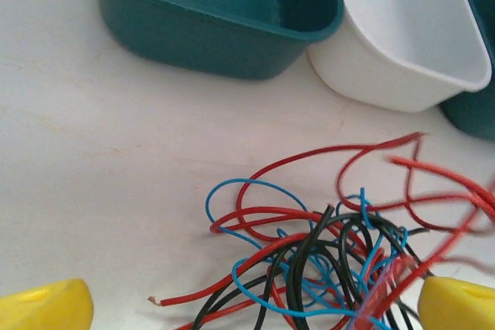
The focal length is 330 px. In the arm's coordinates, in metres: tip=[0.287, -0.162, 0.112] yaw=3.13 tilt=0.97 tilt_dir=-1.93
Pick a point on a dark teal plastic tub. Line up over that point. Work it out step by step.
Dark teal plastic tub: pixel (240, 24)
Going straight down, the gripper lands at: (174, 310)
Error right in the image: about 0.008 m
Error up in the image: about 0.144 m
Image right, in the arm's axes = (cos(yaw), sin(yaw)) = (cos(3.13), sin(3.13)) = (-1.000, 0.012)
Image up, in the arm's axes = (-sin(yaw), cos(yaw)) = (-0.012, -1.000)
Move = error right * image right + error up * image up = 0.008 * (-1.000, 0.012) + 0.144 * (-0.012, -1.000) = (-0.010, -0.144) m
Goal = tip + move = (0.287, -0.162) + (-0.010, -0.144) = (0.277, -0.306) m
Distance to move = sqrt((-0.010)^2 + (-0.144)^2) = 0.144 m
Lined up before moving (within 0.02 m)? 0.144 >= 0.02, so no
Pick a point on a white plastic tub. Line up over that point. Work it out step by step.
White plastic tub: pixel (406, 50)
Going straight down, the gripper lands at: (174, 310)
Error right in the image: about 0.224 m
Error up in the image: about 0.262 m
Image right, in the arm's axes = (cos(yaw), sin(yaw)) = (cos(3.13), sin(3.13)) = (-1.000, 0.012)
Image up, in the arm's axes = (-sin(yaw), cos(yaw)) = (-0.012, -1.000)
Move = error right * image right + error up * image up = 0.224 * (-1.000, 0.012) + 0.262 * (-0.012, -1.000) = (-0.227, -0.259) m
Goal = tip + move = (0.287, -0.162) + (-0.227, -0.259) = (0.060, -0.421) m
Distance to move = sqrt((-0.227)^2 + (-0.259)^2) = 0.344 m
Lined up before moving (within 0.02 m)? 0.344 >= 0.02, so no
